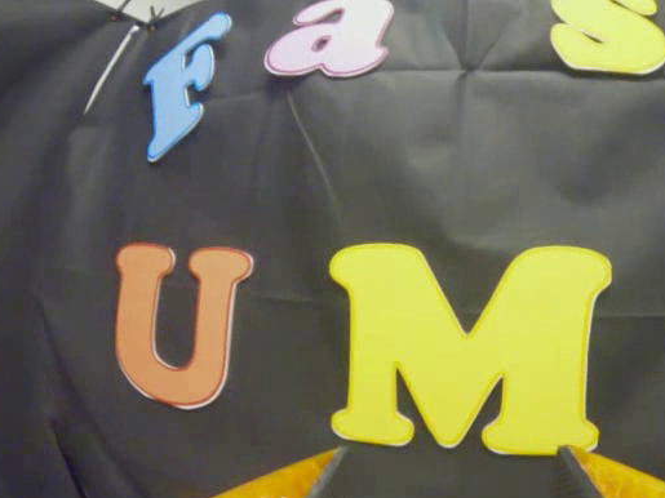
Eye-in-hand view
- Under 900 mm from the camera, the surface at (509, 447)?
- Yes
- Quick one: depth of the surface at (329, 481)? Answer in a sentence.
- From the viewpoint of this photo, the surface at (329, 481) is 119 mm away.
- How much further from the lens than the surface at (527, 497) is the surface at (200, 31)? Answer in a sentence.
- The depth gap between the surface at (527, 497) and the farther surface at (200, 31) is 409 mm.
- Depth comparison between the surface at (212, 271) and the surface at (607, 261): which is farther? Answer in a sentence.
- In this photo, of the surface at (212, 271) and the surface at (607, 261), the more distant one is the surface at (212, 271).
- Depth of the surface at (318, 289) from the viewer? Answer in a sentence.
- In camera coordinates, the surface at (318, 289) has a depth of 561 mm.
